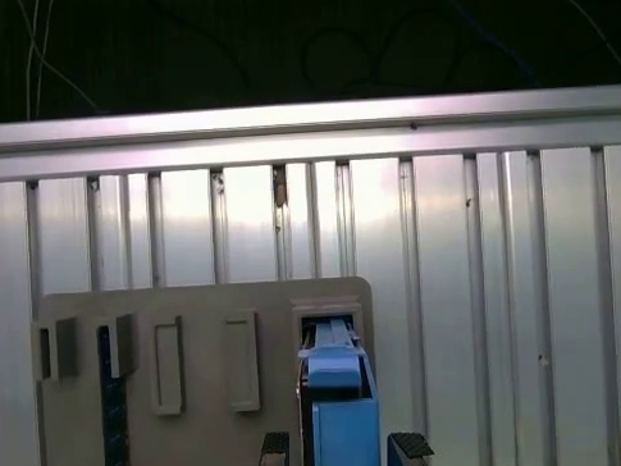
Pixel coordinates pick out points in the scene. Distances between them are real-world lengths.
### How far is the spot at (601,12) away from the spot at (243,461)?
50.5 in.

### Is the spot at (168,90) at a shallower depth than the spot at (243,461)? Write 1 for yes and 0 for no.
0

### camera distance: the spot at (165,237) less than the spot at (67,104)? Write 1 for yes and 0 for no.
1

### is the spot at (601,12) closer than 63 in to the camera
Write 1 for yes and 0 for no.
1

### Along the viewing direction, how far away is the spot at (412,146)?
12.7 in.

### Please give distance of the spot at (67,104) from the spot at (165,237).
40.5 in.

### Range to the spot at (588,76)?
45.6 in.

